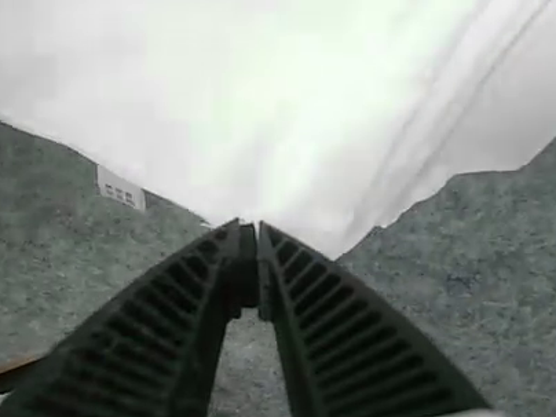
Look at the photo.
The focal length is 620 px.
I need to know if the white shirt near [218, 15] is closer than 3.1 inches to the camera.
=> no
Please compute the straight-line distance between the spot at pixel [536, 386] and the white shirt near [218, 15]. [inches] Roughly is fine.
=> 7 inches
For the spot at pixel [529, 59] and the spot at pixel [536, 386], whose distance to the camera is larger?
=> the spot at pixel [536, 386]
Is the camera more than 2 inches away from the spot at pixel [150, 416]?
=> yes
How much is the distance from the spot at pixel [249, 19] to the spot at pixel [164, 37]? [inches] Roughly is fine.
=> 1 inch
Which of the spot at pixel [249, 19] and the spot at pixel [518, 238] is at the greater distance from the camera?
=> the spot at pixel [518, 238]
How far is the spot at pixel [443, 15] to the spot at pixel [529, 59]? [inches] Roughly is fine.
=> 1 inch
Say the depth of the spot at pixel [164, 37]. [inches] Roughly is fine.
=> 6 inches
